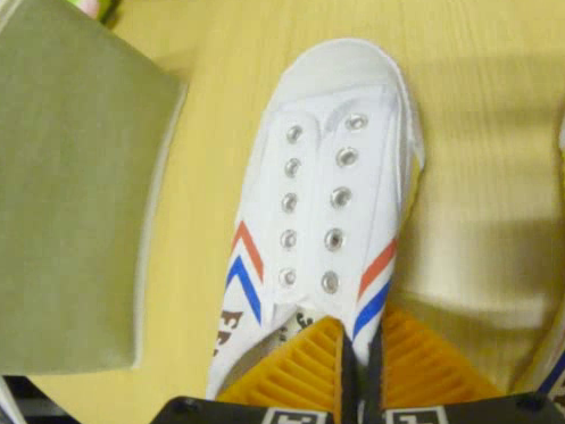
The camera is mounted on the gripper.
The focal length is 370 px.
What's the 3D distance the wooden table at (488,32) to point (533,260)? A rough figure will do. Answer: 156 mm
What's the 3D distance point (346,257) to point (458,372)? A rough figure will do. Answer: 66 mm
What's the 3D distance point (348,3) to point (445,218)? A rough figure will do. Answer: 197 mm
